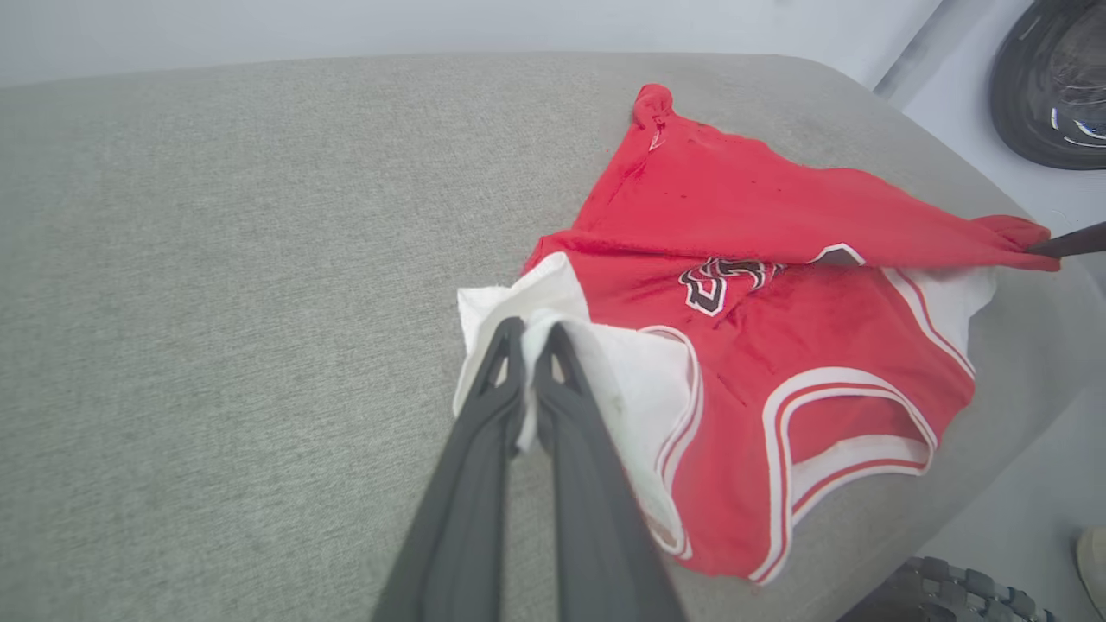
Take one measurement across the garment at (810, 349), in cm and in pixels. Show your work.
Physical span ~ 26.9 cm
Opposite edges: (607, 169), (931, 457)
Apparent span = sqrt((931 - 607)**2 + (457 - 169)**2) = 433 px
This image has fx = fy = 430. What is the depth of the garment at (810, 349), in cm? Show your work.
Distance = focal length * physical span / apparent span = 430 * 26.9 / 433 = 26.7 cm
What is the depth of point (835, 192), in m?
0.330
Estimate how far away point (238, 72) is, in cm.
32.6
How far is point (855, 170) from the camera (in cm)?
36.5
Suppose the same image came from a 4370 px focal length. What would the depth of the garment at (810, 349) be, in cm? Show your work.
Distance = focal length * physical span / apparent span = 4370 * 26.9 / 433 = 271.5 cm
